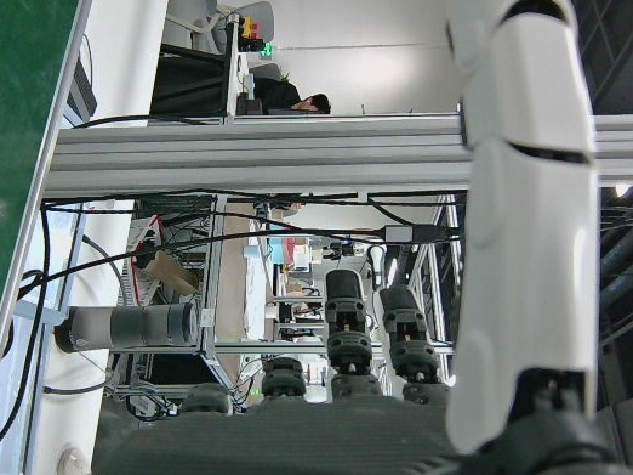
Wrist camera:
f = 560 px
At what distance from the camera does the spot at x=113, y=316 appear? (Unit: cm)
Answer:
94.8 centimeters
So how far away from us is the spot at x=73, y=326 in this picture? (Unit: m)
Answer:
0.937 meters
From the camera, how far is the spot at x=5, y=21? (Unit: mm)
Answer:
307 millimeters
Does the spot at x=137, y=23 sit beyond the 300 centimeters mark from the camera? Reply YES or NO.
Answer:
NO
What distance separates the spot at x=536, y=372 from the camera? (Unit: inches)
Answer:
2.9 inches
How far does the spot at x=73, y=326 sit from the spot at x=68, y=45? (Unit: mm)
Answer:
660 millimeters
